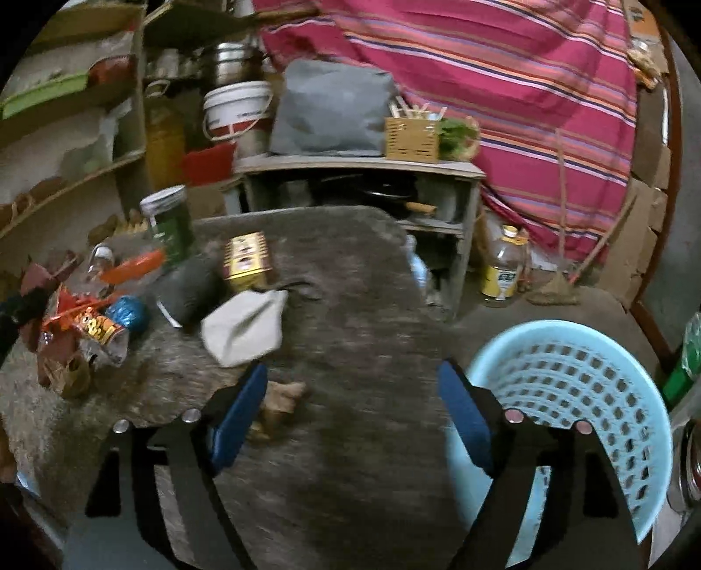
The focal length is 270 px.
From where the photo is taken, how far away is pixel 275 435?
0.502 feet

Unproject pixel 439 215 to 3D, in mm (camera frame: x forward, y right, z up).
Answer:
(803, 279, 228)

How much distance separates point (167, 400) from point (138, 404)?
3.4 cm

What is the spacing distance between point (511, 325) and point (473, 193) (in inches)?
22.03

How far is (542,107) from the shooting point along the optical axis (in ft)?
2.44

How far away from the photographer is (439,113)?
2.200 feet

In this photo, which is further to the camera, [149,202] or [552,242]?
[552,242]

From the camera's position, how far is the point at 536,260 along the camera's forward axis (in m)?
1.12

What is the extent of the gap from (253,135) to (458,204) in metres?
0.82

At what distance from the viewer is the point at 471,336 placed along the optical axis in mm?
899

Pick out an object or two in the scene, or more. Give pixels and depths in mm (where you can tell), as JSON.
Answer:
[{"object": "green jar", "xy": [168, 223], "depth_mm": 253}, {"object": "small brown scrap", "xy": [280, 403], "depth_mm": 147}, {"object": "white crumpled wrapper", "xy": [246, 324], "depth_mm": 221}, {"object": "pale blue laundry-style basket", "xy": [582, 386]}, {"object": "grey stone desk", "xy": [350, 272], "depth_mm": 311}]

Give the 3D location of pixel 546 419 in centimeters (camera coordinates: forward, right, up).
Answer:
(25.5, 25.6, -17.3)

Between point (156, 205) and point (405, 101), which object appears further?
point (405, 101)

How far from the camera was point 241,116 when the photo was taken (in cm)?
83.4

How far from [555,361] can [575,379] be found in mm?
44

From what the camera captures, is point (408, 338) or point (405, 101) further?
point (405, 101)

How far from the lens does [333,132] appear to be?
76.0cm

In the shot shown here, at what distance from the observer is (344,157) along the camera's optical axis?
77.6cm
